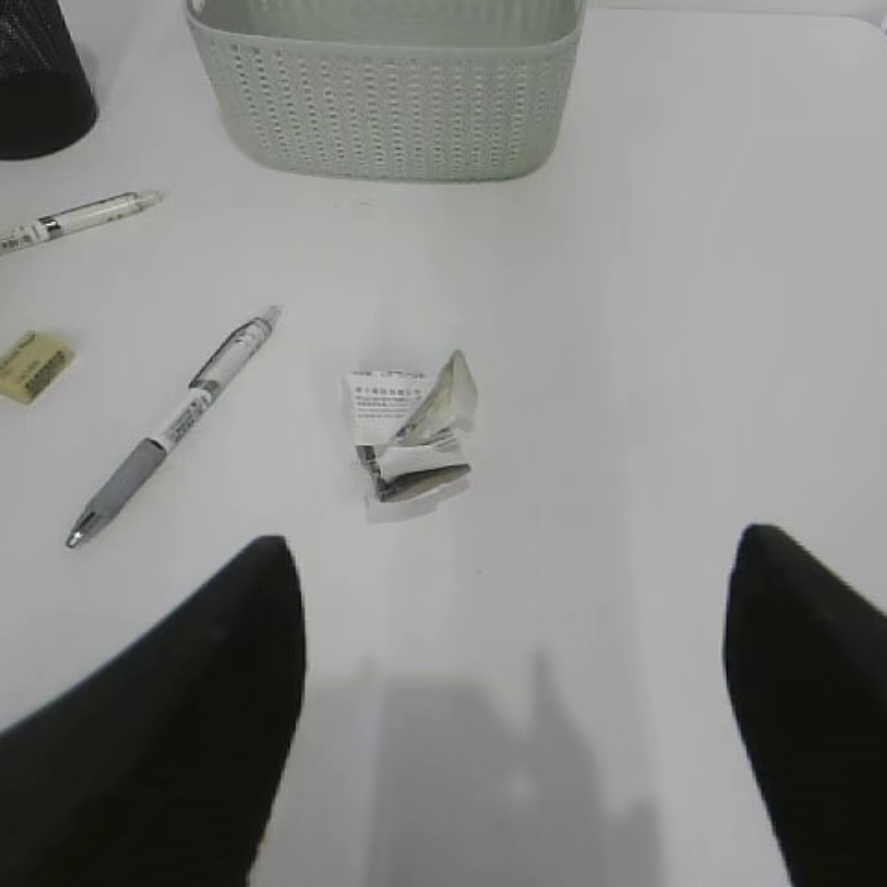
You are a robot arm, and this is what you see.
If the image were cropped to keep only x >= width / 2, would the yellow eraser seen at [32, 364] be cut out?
yes
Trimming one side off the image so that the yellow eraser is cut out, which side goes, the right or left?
left
